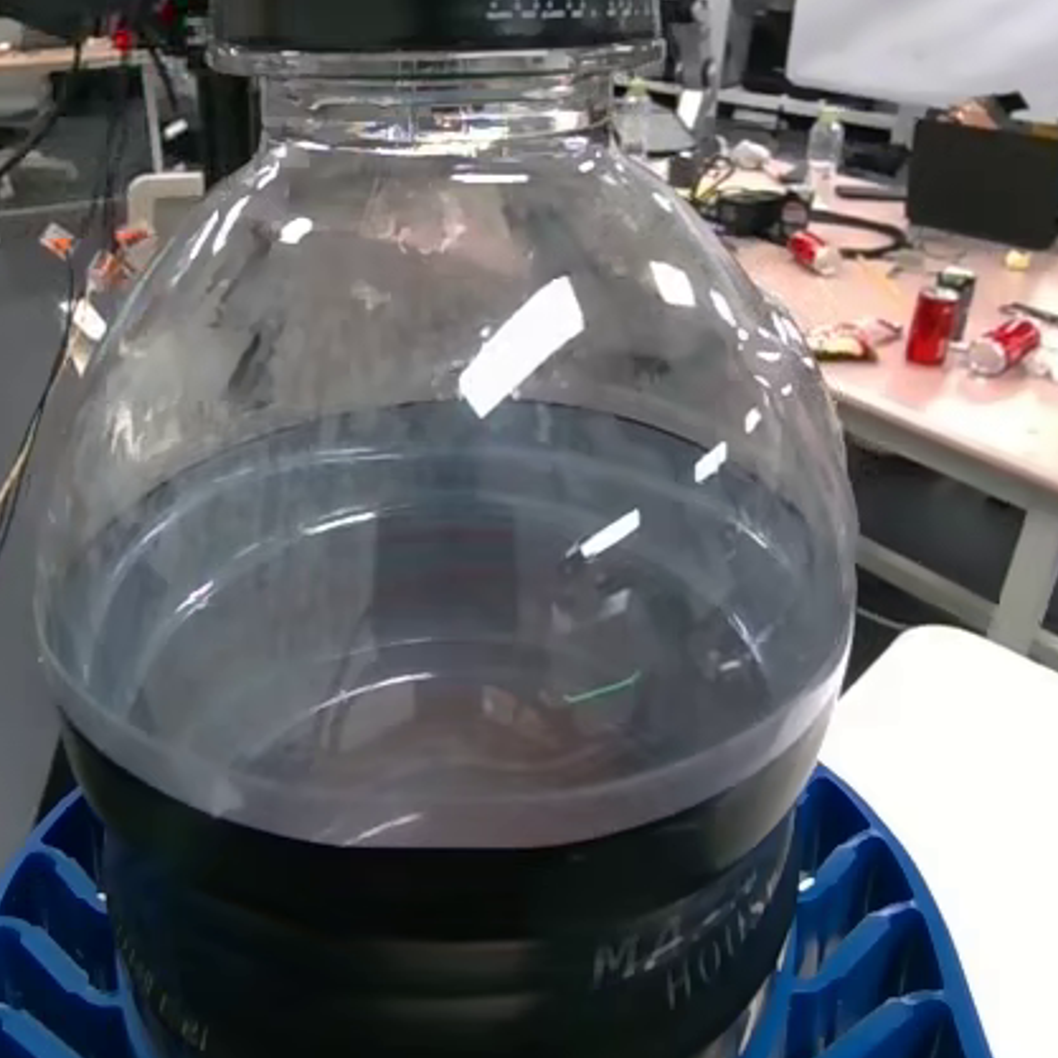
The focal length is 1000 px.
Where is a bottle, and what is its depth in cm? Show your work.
Pixel: (825, 150)
Endpoints: (825, 105), (825, 204)
Apparent span = 204 - 105 = 99 px
Actual span ~ 20.5 cm
Distance = focal length * actual span / apparent span = 1000 * 20.5 / 99 = 207.1 cm
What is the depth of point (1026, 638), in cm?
120.0
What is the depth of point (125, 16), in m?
0.513
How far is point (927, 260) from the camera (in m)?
1.797
